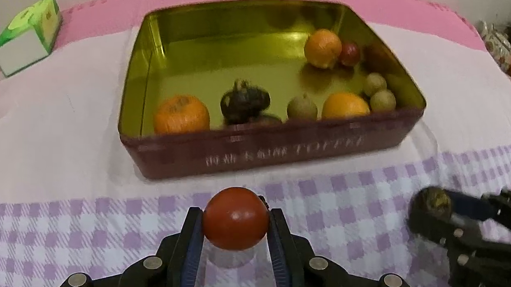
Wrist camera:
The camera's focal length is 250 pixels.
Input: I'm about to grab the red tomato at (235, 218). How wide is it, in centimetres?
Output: About 3.0 cm.
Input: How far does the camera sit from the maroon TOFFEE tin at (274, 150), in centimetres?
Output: It's about 16.9 cm away.
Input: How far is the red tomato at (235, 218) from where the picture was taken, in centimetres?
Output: Maybe 10.7 cm.
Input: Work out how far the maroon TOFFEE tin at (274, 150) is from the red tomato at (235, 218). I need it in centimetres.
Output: Looks like 7.3 cm.
